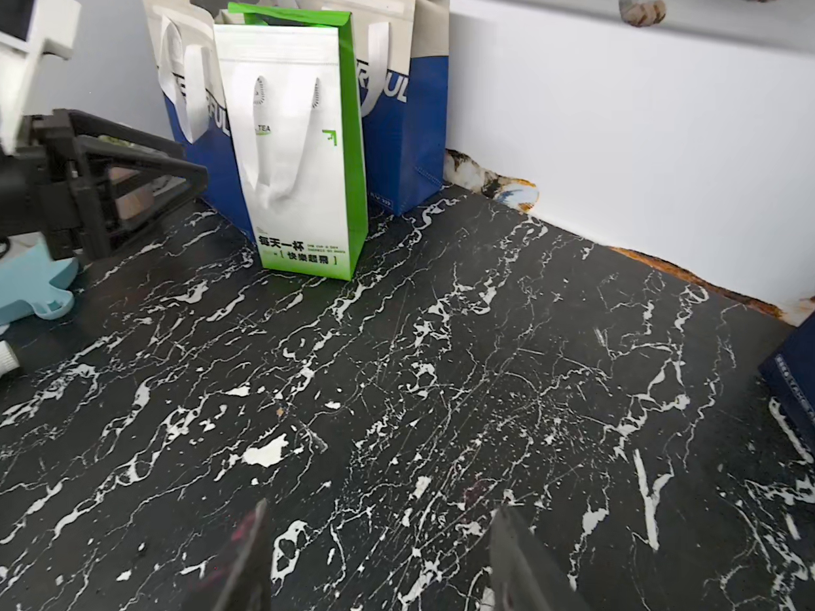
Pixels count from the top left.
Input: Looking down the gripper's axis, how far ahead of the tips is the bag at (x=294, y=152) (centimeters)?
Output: 38.9cm
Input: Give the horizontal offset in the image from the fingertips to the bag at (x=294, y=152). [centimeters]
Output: 9.4cm to the left
